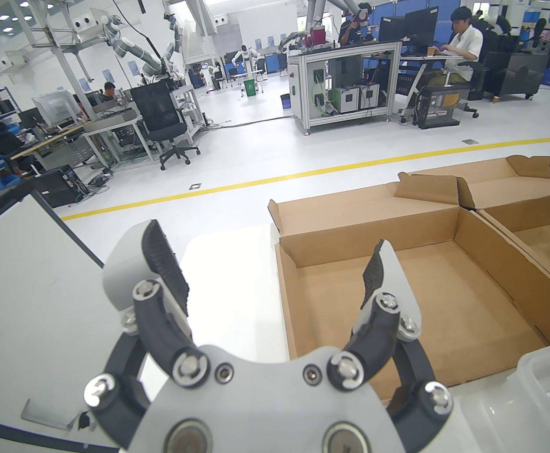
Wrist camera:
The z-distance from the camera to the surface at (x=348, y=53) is 237.2 cm.
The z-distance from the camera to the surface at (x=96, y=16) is 263.0 cm.
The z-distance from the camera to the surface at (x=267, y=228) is 49.7 cm.
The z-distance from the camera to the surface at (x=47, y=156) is 256.1 cm.
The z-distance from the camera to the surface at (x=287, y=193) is 186.0 cm.
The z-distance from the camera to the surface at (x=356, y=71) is 291.1 cm.
